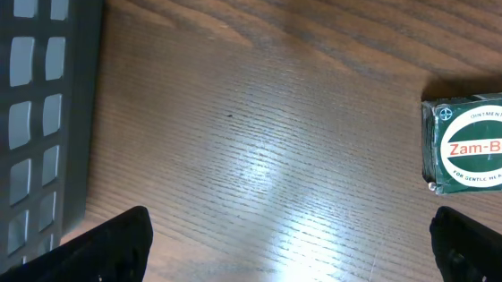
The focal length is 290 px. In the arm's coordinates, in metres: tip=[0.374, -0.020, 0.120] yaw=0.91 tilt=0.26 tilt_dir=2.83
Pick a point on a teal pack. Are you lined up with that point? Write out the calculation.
Teal pack: pixel (478, 126)
Going straight down, the gripper lands at: (302, 131)
Gap right in the picture ~ 0.113 m
Gap up in the picture ~ 0.013 m
Picture right, in the arm's axes = (cos(yaw), sin(yaw)) = (cos(0.91), sin(0.91)) = (0.614, 0.790)
Picture up, in the arm's axes = (-sin(yaw), cos(yaw)) = (-0.790, 0.614)
Move = gap right * picture right + gap up * picture up = 0.113 * (0.614, 0.790) + 0.013 * (-0.790, 0.614) = (0.059, 0.097) m
Target = tip + move = (0.374, -0.020) + (0.059, 0.097) = (0.433, 0.077) m
Length of the move = sqrt(0.059**2 + 0.097**2) = 0.114 m
Lined up (within 0.02 m)? 0.114 >= 0.02, so no
